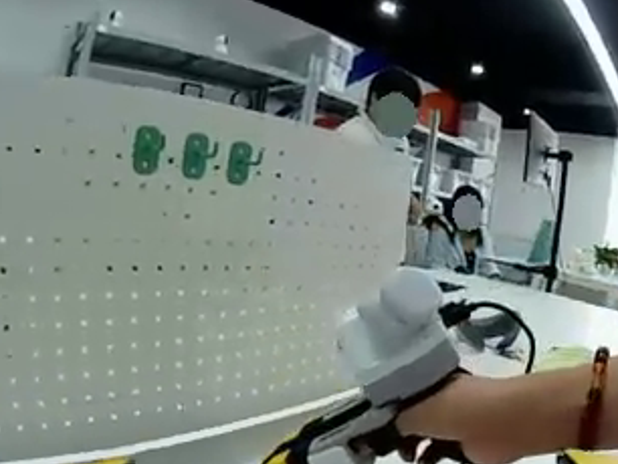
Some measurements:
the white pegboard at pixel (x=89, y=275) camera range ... 0.353 metres.
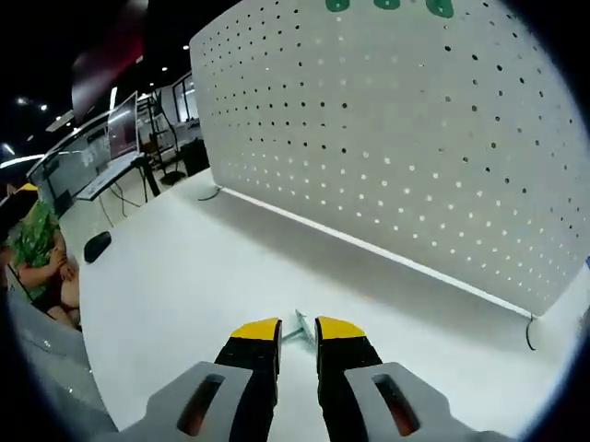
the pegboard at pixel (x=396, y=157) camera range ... 0.166 metres.
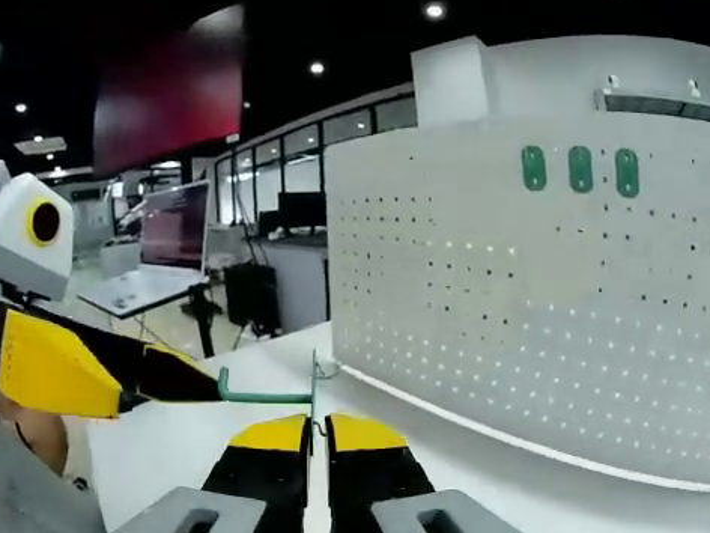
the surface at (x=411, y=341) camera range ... 0.421 metres.
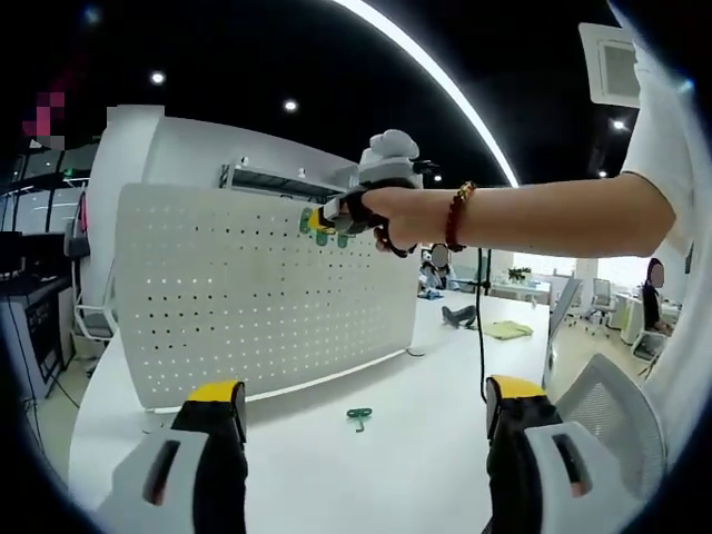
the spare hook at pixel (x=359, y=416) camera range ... 0.357 metres.
